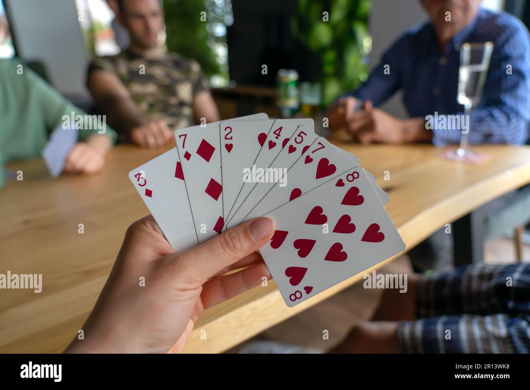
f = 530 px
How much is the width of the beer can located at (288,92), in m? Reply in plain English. The real width of the beer can located at (288,92) is roughly 0.06 m.
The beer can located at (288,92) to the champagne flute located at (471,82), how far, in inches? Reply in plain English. The Euclidean distance from the beer can located at (288,92) to the champagne flute located at (471,82) measures 29 in.
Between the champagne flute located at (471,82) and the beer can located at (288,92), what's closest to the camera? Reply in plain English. Checking the champagne flute located at (471,82) against the beer can located at (288,92), the one with less depth is the champagne flute.
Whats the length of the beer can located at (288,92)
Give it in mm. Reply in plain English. The estimated length of the beer can located at (288,92) is 154 mm.
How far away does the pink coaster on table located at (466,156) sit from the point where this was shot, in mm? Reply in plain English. The depth of the pink coaster on table located at (466,156) is 1048 mm.
